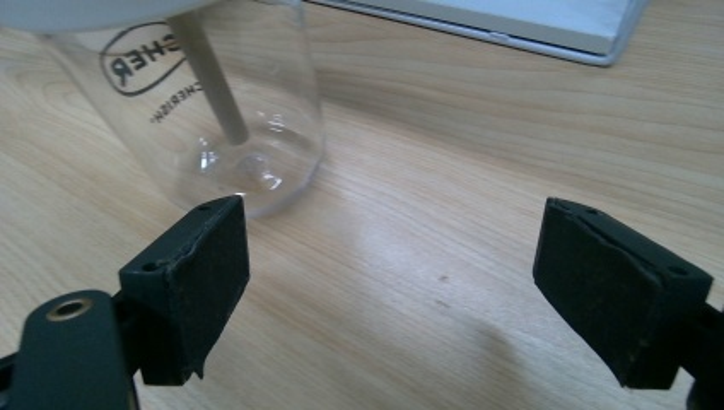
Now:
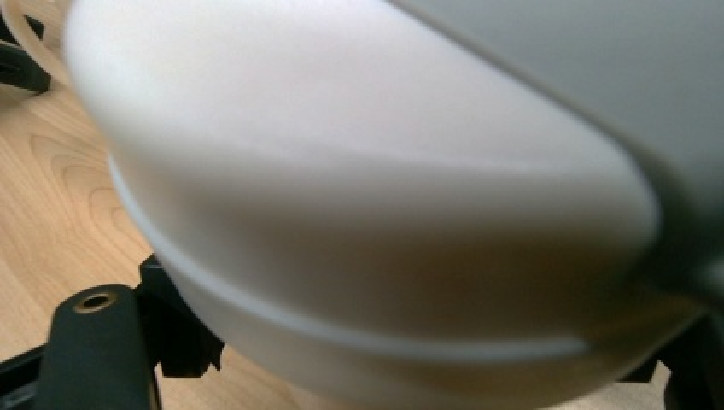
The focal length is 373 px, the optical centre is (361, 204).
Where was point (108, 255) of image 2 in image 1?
[65, 121]
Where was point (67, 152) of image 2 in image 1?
[18, 64]
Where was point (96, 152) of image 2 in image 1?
[45, 61]
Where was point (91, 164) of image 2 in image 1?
[42, 69]
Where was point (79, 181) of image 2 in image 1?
[33, 81]
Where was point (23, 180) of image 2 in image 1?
out of view
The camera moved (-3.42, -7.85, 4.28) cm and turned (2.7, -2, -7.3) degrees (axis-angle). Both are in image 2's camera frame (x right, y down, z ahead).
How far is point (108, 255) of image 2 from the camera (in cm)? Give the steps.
In image 1: (65, 121)
Lens distortion: small
With the camera's turn undone = (65, 121) rotated by (-2.7, 2, 7.3) degrees = (100, 106)
Parallax in y = 106 - 255 = -149 px
Pixels from centre = 106 - 204 = -98 px
Depth = (focal length · move down - pixels from centre · move ahead) / parallax = (373 · (-7.85) - (-98) · 4.28) / (-149) = (-2928.05 - (-419.44)) / (-149) = -2508.61 / (-149) = 16.8 cm
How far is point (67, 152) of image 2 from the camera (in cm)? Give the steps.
In image 1: (18, 64)
Lens distortion: small
With the camera's turn undone = (18, 64) rotated by (-2.7, 2, 7.3) degrees = (65, 48)
Parallax in y = 48 - 152 = -104 px
Pixels from centre = 48 - 204 = -156 px
Depth = (focal length · move down - pixels from centre · move ahead) / parallax = (373 · (-7.85) - (-156) · 4.28) / (-104) = (-2928.05 - (-667.68)) / (-104) = -2260.37 / (-104) = 21.7 cm
